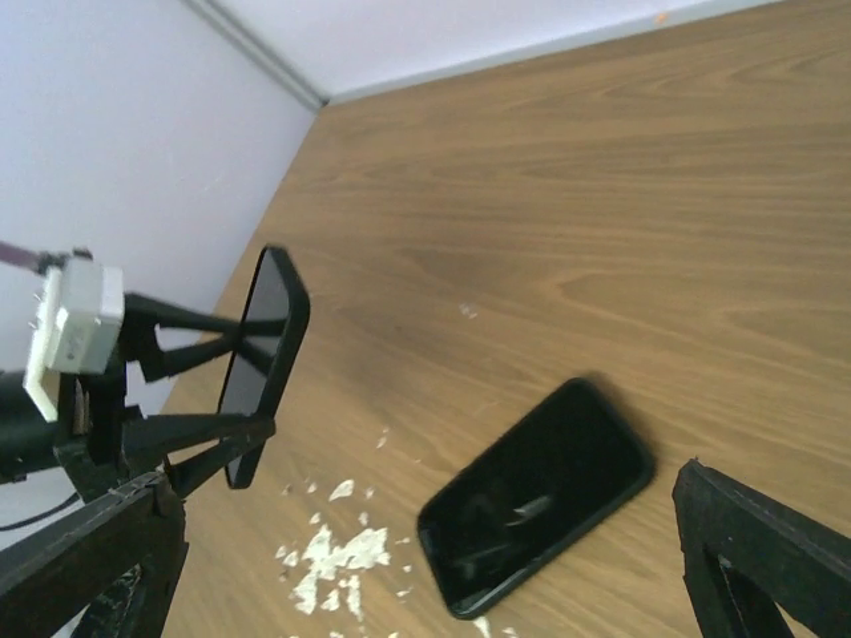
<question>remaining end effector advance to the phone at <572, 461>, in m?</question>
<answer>0.158</answer>
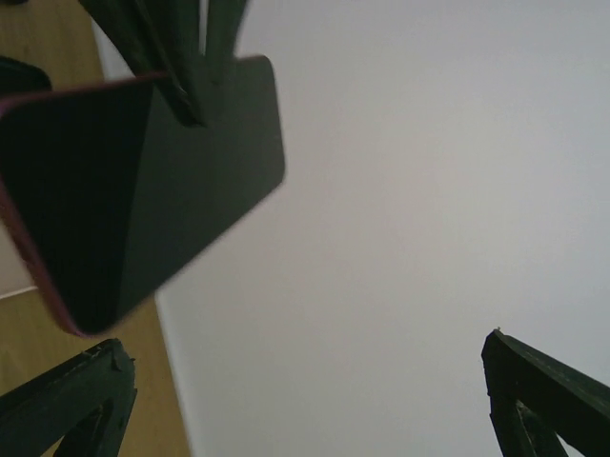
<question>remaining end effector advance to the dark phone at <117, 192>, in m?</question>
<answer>0.038</answer>
